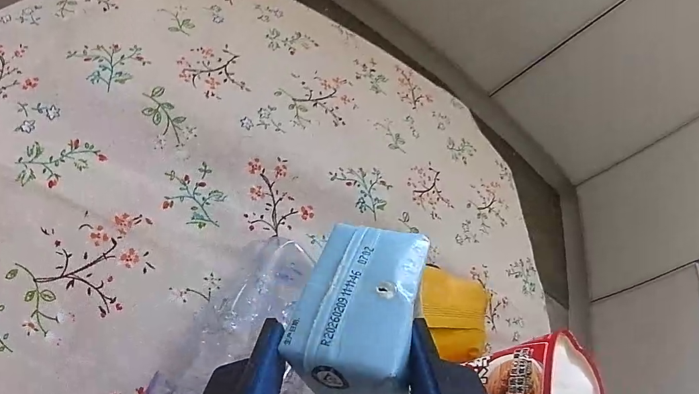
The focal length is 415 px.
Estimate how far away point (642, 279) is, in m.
0.753
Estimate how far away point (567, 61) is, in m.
0.793
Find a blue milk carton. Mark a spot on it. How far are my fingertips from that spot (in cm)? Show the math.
Where the fingertips would meet: pixel (345, 338), depth ≈ 13.1 cm
Blue milk carton: pixel (361, 317), depth ≈ 10.9 cm
Ahead = object depth - fingertip depth = 10.9 - 13.1 = -2.2 cm
Right of the fingertips ≈ 0.4 cm
Down from the fingertips ≈ -1.1 cm
Total distance = sqrt(ahead^2 + right^2 + down^2) = sqrt((-2.2)^2 + 0.4^2 + (-1.1)^2) = 2.5 cm
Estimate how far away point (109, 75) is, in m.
0.217
